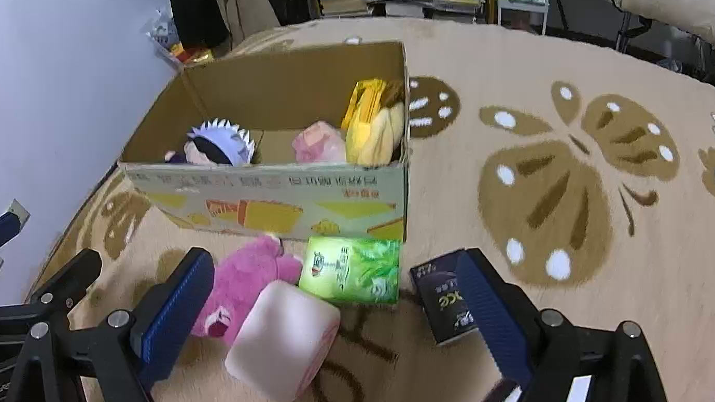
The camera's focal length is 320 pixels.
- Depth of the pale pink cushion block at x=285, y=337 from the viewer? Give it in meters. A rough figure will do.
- Approximately 0.18m
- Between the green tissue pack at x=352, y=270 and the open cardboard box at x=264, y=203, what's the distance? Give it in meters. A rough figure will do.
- Approximately 0.08m
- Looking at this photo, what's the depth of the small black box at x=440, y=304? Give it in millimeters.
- Approximately 202mm
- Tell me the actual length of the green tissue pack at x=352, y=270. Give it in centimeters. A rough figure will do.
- Approximately 7cm
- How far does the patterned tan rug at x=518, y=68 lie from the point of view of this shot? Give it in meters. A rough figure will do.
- Approximately 0.40m
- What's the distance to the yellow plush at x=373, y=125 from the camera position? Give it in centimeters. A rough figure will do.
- Approximately 24cm
